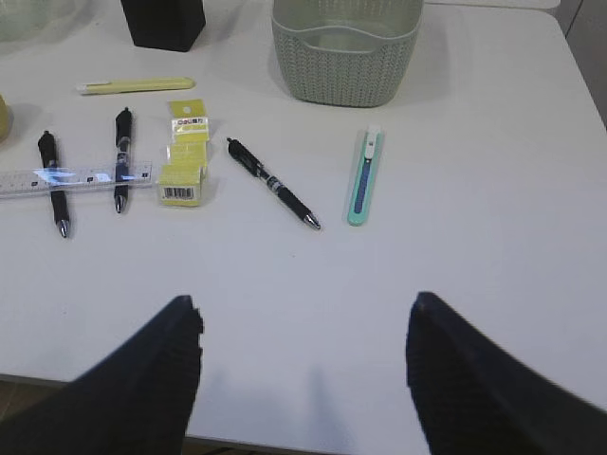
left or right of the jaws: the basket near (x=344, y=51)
Right
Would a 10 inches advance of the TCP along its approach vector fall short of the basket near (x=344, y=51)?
Yep
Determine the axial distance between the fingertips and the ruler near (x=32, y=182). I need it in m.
Approx. 0.314 metres
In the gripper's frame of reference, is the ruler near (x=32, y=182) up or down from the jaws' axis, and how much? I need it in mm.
84 millimetres down
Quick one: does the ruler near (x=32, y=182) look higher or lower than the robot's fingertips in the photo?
Higher
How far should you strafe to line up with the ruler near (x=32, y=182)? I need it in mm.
243 millimetres to the left
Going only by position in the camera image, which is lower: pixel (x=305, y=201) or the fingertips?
The fingertips
